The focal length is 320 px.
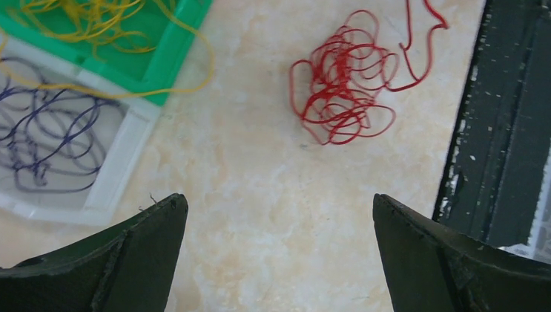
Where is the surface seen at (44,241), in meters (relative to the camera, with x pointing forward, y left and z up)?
(0.314, 0.228, -0.084)

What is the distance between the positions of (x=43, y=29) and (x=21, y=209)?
0.161 metres

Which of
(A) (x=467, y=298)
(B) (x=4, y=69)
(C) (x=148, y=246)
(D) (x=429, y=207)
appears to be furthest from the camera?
(D) (x=429, y=207)

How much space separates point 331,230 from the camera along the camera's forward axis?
1.145 ft

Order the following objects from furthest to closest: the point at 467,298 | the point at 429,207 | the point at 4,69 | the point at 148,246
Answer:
the point at 429,207 → the point at 4,69 → the point at 148,246 → the point at 467,298

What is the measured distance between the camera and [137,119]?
0.952 ft

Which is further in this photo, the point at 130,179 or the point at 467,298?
the point at 130,179

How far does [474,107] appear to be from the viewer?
1.214ft

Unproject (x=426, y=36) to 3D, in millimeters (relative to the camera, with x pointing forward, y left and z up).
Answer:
(367, -174, 138)

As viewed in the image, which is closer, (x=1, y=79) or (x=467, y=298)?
(x=467, y=298)

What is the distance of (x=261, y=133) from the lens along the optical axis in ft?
1.122

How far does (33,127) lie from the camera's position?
30.8 cm

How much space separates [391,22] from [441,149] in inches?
6.13

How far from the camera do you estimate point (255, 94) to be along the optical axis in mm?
342

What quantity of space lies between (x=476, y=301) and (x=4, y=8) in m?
0.368

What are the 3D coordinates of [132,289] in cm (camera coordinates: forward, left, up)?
(9.6, 4.4, -4.0)

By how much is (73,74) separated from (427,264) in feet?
0.886

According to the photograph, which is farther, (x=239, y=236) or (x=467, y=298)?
(x=239, y=236)

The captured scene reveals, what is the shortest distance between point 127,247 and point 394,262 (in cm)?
9.4

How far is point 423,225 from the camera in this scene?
104 mm

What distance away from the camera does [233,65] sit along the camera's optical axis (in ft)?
1.116

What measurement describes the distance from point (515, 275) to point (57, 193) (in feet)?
1.024

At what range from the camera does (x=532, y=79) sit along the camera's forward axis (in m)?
0.374
